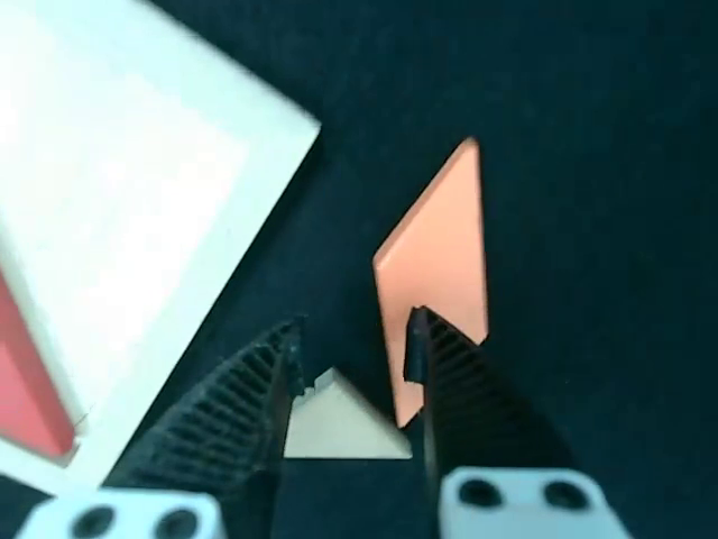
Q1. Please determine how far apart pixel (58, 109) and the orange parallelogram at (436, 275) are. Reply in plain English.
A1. The distance from pixel (58, 109) to the orange parallelogram at (436, 275) is 10 cm.

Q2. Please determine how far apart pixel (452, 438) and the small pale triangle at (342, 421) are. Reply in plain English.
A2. The distance from pixel (452, 438) to the small pale triangle at (342, 421) is 5 cm.

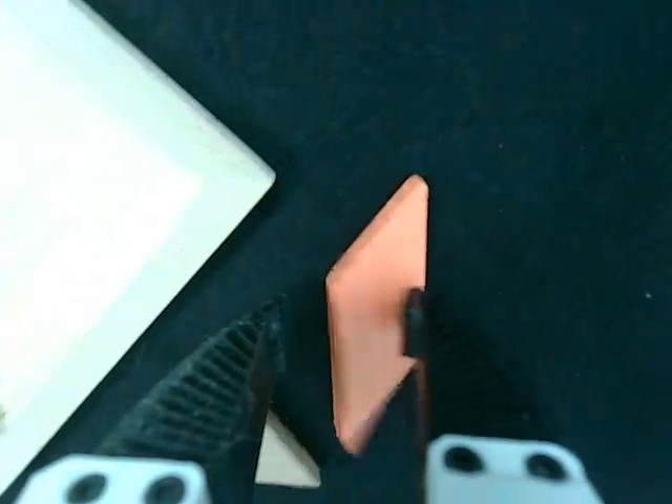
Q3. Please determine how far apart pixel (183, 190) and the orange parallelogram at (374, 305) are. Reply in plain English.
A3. The distance from pixel (183, 190) to the orange parallelogram at (374, 305) is 6 cm.

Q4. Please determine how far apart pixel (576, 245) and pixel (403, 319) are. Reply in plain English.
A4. The distance from pixel (576, 245) to pixel (403, 319) is 5 cm.

